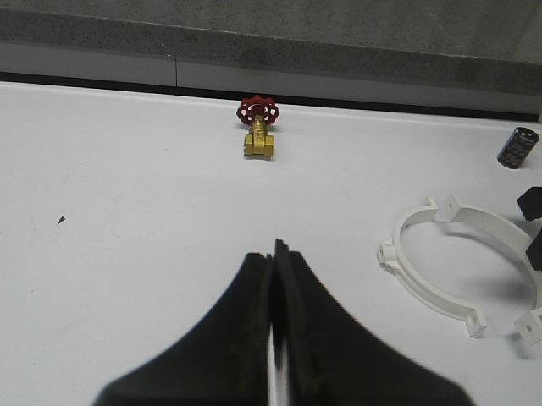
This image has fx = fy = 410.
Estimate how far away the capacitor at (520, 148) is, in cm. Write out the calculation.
True size ≈ 2.8 cm
Edge pixels: (508, 140), (527, 154)
Apparent size = √((527 − 508)² + (154 − 140)²) = 24 px
Depth = focal length × true size / apparent size = 410 × 2.8 / 24 = 47.8 cm
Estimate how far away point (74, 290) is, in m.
0.340
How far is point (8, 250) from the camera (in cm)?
35.9
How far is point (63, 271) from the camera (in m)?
0.352
